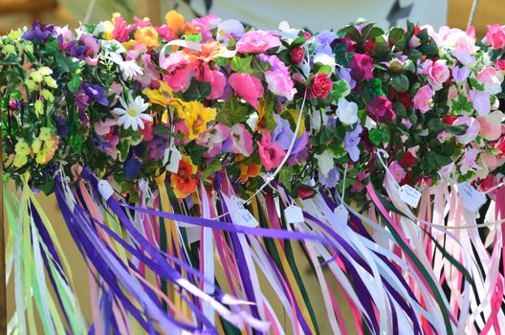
The distance between the lens and the spot at pixel 375,280 is 113 centimeters.
The camera sees the white paper tag at 471,197 at a depth of 121 centimeters.
The depth of the pink rose at 257,42 is 107 centimeters.
The purple flower at 353,143 sits 112 centimeters from the camera.
By my estimate, the yellow flower at 196,118 is 105 centimeters from the camera.
